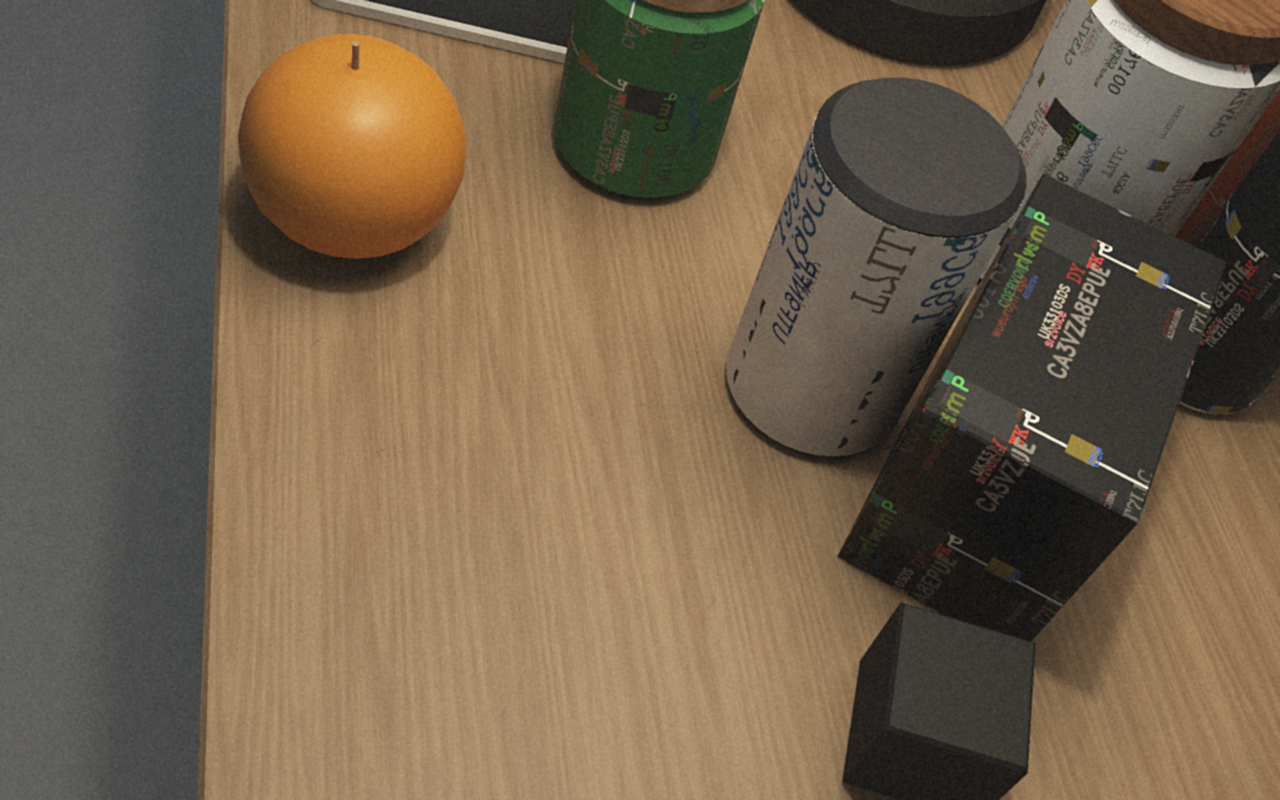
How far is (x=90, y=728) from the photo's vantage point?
1260 millimetres

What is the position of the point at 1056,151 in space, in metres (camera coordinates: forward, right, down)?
(0.488, 0.148, -0.088)

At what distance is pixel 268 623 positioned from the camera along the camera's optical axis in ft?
1.349

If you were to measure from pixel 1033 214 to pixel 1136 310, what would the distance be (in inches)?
1.82

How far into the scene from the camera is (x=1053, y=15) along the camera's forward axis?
669mm

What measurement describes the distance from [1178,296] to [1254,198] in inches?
2.24

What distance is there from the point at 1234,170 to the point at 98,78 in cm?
155.6

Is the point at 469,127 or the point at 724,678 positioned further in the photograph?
the point at 469,127

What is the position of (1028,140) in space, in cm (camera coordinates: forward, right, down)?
(49.9, 14.1, -9.4)

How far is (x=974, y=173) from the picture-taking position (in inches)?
15.84

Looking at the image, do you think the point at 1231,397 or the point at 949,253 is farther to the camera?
the point at 1231,397

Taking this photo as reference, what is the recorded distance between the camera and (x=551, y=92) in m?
0.572

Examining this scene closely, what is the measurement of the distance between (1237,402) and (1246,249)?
7.3 centimetres

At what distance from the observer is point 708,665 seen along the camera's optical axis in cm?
42.9

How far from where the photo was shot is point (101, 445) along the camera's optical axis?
56.49 inches

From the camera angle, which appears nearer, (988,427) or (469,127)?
(988,427)

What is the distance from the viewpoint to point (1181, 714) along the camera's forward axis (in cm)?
44.9
